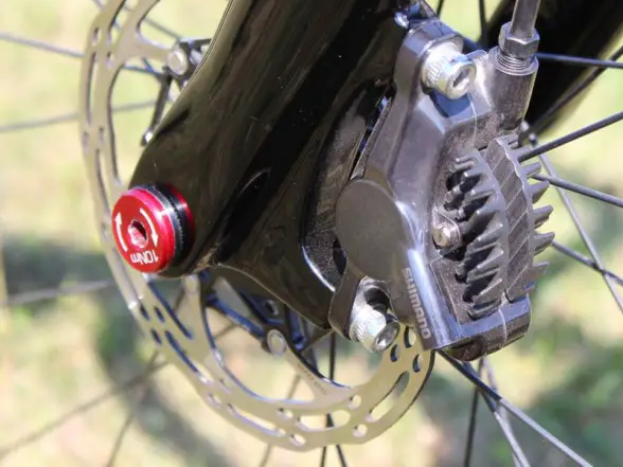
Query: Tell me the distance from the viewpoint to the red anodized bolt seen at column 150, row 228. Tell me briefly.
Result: 16.3 inches or so.
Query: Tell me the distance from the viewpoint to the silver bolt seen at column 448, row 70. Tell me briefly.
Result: 13.9 inches or so.
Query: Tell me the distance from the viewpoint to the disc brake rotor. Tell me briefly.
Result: 17.9 inches or so.
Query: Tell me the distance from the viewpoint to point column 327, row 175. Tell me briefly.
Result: 15.6 inches or so.
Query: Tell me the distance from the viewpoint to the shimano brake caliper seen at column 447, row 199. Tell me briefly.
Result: 14.5 inches or so.
